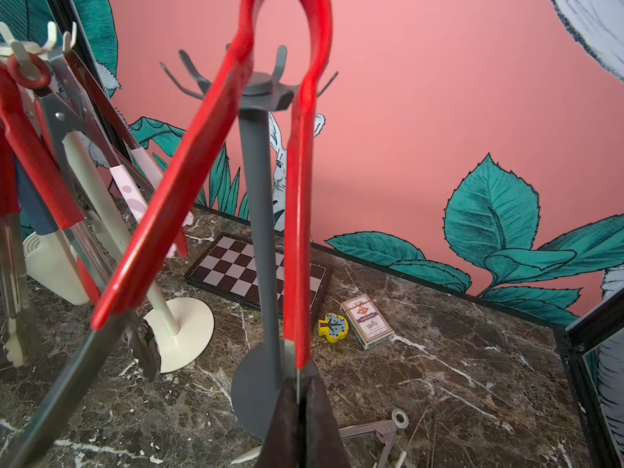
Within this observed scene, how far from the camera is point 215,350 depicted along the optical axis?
1.469 ft

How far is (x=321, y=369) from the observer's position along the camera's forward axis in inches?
17.44

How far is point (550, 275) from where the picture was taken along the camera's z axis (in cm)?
53.3

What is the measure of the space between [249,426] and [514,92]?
23.81 inches

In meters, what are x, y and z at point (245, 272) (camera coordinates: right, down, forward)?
(-0.141, 0.076, 0.543)

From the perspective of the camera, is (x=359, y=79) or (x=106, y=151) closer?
(x=106, y=151)

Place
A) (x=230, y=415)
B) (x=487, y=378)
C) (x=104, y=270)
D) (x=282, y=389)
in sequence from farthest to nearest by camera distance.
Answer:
1. (x=487, y=378)
2. (x=230, y=415)
3. (x=104, y=270)
4. (x=282, y=389)

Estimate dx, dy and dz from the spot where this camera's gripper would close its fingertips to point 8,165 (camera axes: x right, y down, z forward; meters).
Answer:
(-0.238, -0.104, 0.103)

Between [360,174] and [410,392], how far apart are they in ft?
1.26

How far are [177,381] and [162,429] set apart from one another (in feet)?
0.20

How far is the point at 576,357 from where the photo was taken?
0.53 metres

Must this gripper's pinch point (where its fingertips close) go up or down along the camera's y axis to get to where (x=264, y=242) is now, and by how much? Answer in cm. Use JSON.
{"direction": "up", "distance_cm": 4.6}

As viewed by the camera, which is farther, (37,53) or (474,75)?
(474,75)

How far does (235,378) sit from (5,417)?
328 mm

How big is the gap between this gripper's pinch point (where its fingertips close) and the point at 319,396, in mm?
16

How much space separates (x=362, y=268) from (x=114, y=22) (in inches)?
29.75

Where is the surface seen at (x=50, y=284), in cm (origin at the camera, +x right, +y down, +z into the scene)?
(-28.4, 5.1, 26.7)

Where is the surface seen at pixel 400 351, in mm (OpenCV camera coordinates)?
(159, 199, 479)

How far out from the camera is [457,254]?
1.904 feet

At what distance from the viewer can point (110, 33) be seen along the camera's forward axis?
0.58 meters

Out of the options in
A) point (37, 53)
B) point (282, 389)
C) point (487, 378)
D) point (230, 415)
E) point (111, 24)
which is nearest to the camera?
point (282, 389)

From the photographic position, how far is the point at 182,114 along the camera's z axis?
0.64m

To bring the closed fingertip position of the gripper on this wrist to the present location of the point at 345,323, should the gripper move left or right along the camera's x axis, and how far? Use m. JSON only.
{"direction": "right", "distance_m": 0.066}

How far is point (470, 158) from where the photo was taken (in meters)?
0.48

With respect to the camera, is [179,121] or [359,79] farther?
[179,121]

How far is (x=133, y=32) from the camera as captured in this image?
22.16 inches

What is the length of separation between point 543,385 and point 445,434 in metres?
0.21
